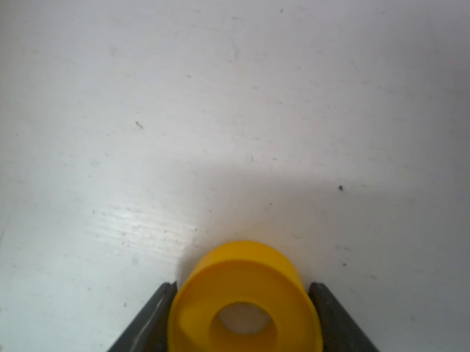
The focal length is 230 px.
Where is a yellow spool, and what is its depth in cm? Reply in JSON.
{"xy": [244, 272], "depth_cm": 7.4}
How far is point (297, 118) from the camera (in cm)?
9.2
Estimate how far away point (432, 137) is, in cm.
8.9
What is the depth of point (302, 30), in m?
0.089
